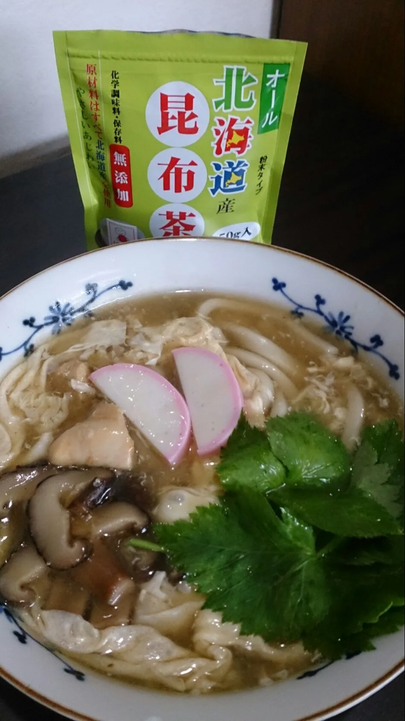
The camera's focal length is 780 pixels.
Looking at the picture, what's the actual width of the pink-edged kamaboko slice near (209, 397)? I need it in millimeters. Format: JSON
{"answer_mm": 25}
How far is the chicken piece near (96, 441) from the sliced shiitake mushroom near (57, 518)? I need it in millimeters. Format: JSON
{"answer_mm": 41}
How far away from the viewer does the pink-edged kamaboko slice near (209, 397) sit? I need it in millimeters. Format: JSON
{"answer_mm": 365}
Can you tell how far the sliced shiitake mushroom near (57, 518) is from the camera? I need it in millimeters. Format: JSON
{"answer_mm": 323}
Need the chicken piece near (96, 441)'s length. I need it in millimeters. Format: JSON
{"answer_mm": 37}
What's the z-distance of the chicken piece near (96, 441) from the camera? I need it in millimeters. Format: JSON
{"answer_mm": 348}
